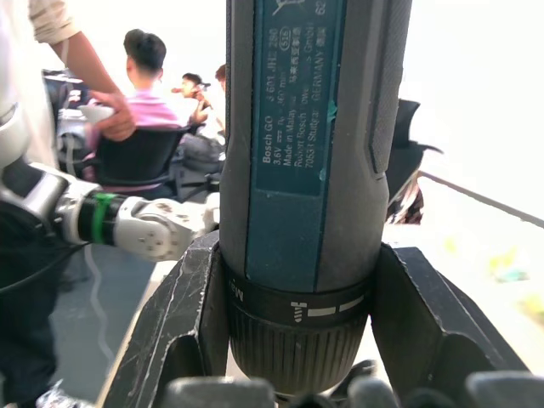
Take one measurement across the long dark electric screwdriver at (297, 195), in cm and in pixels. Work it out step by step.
Physical size: about 3.6 cm
Endpoints: (221, 193), (387, 199)
Apparent size = sqrt((387 - 221)^2 + (199 - 193)^2) = 166 px
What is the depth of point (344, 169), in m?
0.063
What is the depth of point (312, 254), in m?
0.068
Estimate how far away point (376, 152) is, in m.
0.064
